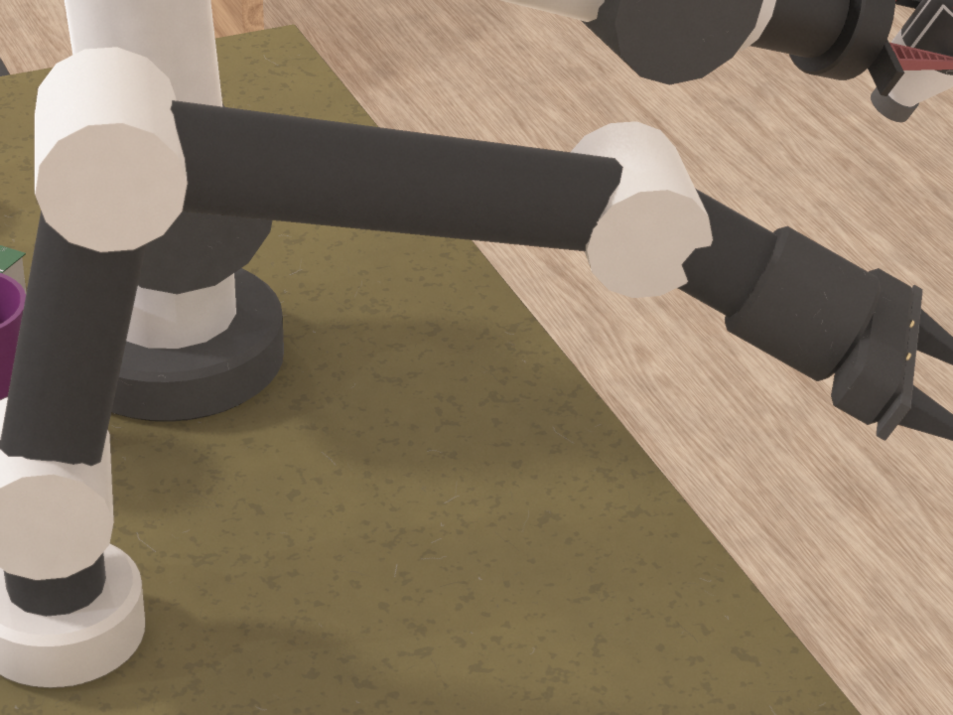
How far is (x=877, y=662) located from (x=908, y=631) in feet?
0.23

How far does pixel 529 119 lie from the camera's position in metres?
3.52

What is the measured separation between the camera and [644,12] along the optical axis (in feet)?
4.22

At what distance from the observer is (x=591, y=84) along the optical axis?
11.872ft

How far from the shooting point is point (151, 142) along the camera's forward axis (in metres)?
0.94

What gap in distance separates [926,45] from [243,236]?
482mm

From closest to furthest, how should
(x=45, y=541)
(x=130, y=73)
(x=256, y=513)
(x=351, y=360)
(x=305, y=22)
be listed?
(x=130, y=73)
(x=45, y=541)
(x=256, y=513)
(x=351, y=360)
(x=305, y=22)

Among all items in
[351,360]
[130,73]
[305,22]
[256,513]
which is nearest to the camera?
[130,73]

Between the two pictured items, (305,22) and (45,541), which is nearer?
(45,541)

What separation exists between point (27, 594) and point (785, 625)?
386 mm

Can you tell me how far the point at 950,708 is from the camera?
8.032 feet

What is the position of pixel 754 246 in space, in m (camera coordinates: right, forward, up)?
(0.141, 1.121, 0.056)

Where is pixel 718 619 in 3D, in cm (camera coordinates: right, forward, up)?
(12.6, 115.1, -13.6)

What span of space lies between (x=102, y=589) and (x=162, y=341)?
211 millimetres

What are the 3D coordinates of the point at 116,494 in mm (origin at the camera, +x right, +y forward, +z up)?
(-199, 1225, -75)

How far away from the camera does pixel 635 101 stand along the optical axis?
357.5 centimetres

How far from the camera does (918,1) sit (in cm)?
145.5

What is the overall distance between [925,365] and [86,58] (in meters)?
2.16

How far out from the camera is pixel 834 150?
345.8cm

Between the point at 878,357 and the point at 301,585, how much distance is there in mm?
322

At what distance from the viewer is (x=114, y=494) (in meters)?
1.23

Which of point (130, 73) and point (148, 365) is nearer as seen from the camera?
point (130, 73)
